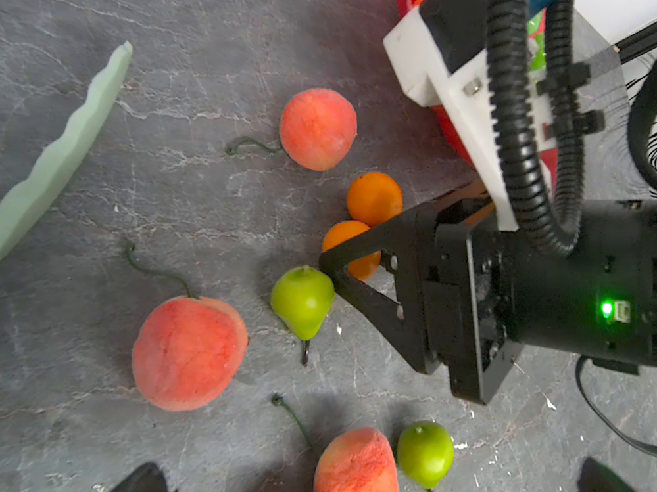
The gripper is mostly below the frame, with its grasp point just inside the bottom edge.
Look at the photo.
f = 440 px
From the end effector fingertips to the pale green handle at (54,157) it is 5.5 inches.
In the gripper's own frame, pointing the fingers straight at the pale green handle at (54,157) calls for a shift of 4.1 inches to the left and 1.7 inches up.
